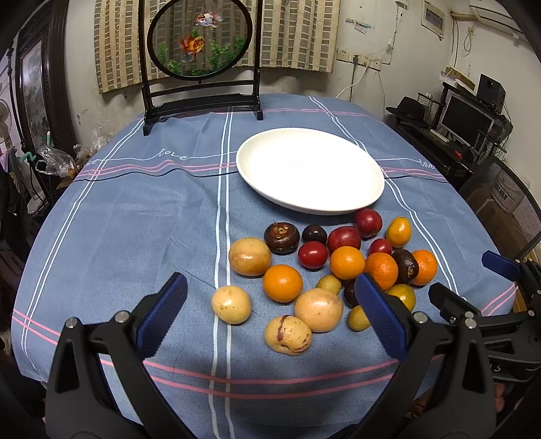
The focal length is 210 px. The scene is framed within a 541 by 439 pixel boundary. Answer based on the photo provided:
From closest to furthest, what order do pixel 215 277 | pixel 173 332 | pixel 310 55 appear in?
pixel 173 332 < pixel 215 277 < pixel 310 55

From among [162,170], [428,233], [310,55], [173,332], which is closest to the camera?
[173,332]

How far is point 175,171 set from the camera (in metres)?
0.334

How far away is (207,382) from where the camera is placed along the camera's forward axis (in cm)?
12.5

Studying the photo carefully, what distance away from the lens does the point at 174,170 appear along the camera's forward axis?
1.095 feet

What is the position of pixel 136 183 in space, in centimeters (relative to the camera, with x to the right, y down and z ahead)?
(-23.9, -5.5, 31.4)

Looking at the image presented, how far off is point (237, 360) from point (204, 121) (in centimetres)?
56.0

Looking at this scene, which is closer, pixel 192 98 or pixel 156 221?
pixel 156 221

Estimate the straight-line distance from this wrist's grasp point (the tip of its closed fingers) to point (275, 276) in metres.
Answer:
0.063

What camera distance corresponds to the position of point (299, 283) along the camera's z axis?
0.190 meters

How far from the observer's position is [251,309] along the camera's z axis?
0.190 meters

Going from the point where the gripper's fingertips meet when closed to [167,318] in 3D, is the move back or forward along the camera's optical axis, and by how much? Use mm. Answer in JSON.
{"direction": "back", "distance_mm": 50}

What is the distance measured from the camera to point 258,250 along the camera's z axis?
0.695 ft

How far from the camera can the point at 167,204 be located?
0.287 meters

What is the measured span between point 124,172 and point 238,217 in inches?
10.64

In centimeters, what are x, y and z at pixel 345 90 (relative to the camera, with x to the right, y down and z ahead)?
(48.0, -79.6, 109.8)

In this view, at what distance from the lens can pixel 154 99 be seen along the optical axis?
0.982 m

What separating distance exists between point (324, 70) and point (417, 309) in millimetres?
1190

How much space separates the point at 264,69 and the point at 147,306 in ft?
4.234

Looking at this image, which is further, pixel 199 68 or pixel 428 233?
pixel 199 68

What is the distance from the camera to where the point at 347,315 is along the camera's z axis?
0.620 ft

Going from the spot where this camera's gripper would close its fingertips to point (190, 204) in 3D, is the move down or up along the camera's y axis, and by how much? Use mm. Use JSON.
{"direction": "up", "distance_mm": 49}

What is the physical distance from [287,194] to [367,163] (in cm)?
18.1

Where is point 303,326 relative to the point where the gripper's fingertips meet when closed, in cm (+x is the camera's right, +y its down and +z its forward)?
(2.7, 5.7, 2.2)

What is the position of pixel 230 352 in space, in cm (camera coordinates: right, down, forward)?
(-3.5, 12.2, 15.3)

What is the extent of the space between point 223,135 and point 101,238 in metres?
0.341

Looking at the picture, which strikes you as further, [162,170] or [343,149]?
[343,149]
